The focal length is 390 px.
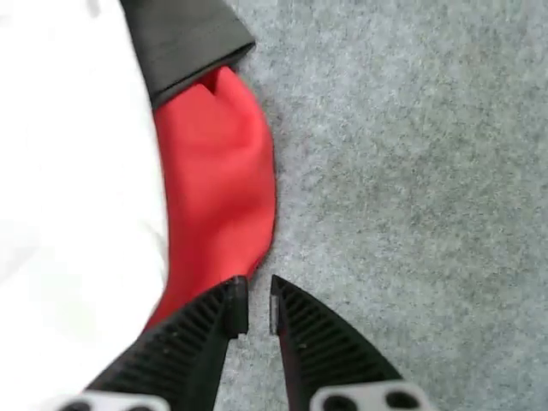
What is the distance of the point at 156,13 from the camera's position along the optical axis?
156 millimetres

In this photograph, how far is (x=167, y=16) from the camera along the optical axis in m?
0.16

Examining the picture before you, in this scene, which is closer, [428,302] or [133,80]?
[133,80]

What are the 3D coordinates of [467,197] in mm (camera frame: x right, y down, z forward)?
(96, -3, 186)

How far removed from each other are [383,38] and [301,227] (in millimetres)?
91

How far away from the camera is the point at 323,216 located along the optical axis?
0.19m

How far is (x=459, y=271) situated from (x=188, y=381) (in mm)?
161

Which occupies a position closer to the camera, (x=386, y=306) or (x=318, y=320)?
(x=318, y=320)

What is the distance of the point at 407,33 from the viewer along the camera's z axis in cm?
16.8

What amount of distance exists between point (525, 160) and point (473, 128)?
3.1 centimetres

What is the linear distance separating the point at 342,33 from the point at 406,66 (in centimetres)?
3.2

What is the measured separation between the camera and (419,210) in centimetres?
18.7

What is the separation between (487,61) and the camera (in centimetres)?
17.2

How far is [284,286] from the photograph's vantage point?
0.381 ft

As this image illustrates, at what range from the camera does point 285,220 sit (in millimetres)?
186

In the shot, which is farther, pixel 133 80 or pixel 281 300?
pixel 133 80

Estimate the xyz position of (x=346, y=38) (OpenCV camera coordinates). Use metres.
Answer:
(0.035, -0.070, 0.168)

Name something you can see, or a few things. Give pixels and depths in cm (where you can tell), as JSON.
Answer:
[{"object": "red cloth shirt", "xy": [217, 189], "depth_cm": 15.6}, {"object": "white cloth shirt", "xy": [68, 214]}]
